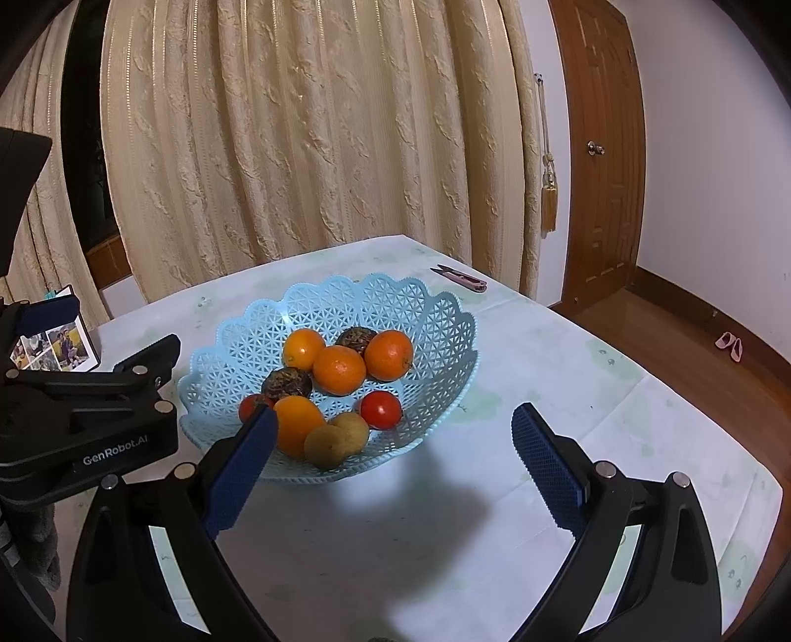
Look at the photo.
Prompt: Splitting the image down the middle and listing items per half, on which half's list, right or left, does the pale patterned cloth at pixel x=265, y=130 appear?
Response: Left.

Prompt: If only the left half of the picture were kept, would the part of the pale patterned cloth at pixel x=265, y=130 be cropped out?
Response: No.

